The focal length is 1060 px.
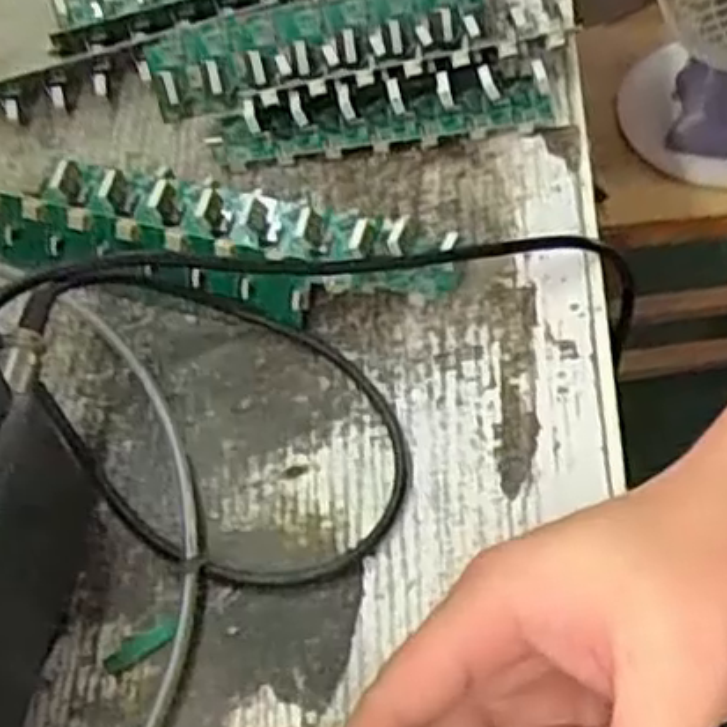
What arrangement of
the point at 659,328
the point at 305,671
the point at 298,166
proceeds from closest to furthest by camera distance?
the point at 305,671 < the point at 298,166 < the point at 659,328

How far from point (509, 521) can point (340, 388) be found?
78 mm

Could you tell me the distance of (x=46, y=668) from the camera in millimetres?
330

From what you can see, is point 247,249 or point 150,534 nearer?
point 150,534

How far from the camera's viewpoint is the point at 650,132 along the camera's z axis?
0.893m

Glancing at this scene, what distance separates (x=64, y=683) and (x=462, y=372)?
172 mm

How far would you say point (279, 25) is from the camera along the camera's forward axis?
452mm

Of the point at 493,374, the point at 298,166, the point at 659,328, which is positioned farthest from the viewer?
the point at 659,328

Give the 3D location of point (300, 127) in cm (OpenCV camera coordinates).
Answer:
(-2.6, -9.4, 43.9)

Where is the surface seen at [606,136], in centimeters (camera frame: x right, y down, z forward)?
(18.7, -17.3, 84.8)

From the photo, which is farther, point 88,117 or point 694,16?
point 694,16

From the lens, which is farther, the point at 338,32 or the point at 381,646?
the point at 338,32

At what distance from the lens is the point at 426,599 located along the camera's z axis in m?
0.338

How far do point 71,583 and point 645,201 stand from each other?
1.972 ft

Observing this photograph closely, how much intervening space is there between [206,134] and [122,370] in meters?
0.113

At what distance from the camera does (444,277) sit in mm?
394

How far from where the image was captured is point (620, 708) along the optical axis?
0.816ft

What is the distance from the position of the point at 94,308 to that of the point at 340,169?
0.372 ft

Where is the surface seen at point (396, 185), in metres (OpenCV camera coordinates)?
(0.013, -0.070, 0.434)

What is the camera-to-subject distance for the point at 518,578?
26.5cm

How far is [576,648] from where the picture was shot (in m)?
0.260

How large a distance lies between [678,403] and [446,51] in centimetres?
76.3

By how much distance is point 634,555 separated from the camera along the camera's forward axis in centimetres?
26.3
